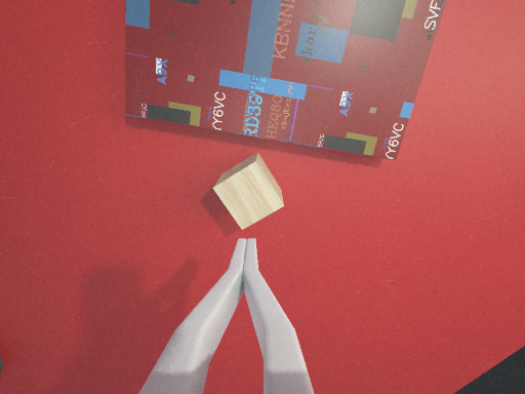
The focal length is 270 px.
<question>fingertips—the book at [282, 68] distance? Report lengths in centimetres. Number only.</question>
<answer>16.0</answer>
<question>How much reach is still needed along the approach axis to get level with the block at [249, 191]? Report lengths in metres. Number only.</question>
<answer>0.095</answer>
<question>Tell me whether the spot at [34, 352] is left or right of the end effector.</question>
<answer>left</answer>
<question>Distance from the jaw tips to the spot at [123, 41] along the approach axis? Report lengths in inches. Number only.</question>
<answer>5.9</answer>
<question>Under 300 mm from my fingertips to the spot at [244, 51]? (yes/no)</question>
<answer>yes</answer>
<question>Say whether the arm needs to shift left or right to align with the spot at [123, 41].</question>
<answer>left</answer>
